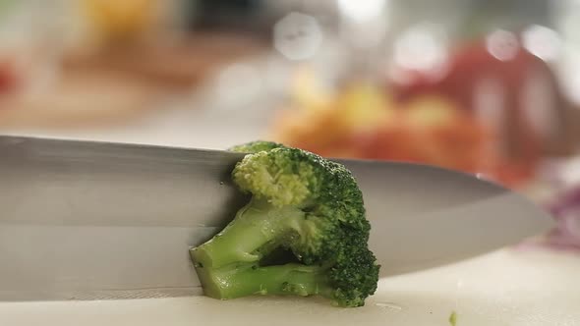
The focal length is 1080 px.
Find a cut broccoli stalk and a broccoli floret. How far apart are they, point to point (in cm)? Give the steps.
Cut broccoli stalk: at (264, 281), depth ≈ 29.5 cm
Broccoli floret: at (292, 232), depth ≈ 29.3 cm
Gap in the image plane ≈ 1.6 cm
Depth gap = 29.5 − 29.3 = 0.2 cm
Total distance = √(gap in the image plane² + depth gap²) = √(1.6² + 0.2²) = 1.6 cm
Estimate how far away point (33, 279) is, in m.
0.288
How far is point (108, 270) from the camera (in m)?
0.293
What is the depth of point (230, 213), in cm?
30.1
